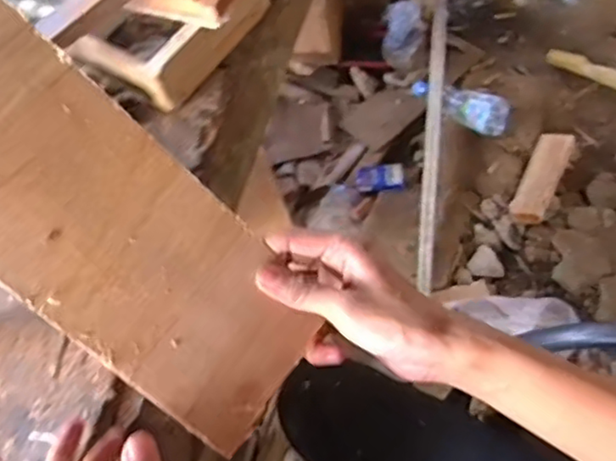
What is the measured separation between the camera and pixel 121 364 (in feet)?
1.284

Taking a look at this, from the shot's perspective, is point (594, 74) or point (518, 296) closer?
point (518, 296)

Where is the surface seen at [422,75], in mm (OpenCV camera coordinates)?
(282, -379, 1619)

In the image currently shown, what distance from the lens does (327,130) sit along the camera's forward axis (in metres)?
1.562

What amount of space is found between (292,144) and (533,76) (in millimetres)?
636

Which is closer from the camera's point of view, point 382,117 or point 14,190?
point 14,190

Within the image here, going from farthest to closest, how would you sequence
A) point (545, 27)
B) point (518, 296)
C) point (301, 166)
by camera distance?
point (545, 27) > point (301, 166) > point (518, 296)

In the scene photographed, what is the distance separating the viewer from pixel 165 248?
1.317 ft

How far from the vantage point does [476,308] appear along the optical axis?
1253 mm

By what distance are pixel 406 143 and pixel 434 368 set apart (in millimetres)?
1205

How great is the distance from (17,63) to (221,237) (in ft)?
0.486

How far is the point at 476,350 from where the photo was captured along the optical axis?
1.314ft

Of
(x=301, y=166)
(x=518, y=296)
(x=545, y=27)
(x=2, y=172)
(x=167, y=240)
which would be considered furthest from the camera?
(x=545, y=27)

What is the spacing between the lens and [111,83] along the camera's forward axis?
67.2 cm

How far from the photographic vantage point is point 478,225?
1.417 meters

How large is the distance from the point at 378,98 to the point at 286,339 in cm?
126.0

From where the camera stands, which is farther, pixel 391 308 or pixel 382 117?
pixel 382 117

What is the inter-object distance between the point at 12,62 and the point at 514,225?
117.7cm

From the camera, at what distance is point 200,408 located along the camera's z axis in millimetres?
411

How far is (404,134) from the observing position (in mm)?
1573

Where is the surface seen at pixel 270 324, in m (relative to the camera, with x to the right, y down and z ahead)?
(-0.024, 0.060, 0.431)

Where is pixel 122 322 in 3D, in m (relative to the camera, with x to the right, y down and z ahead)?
(-0.107, 0.053, 0.392)

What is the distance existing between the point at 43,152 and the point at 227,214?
0.110m
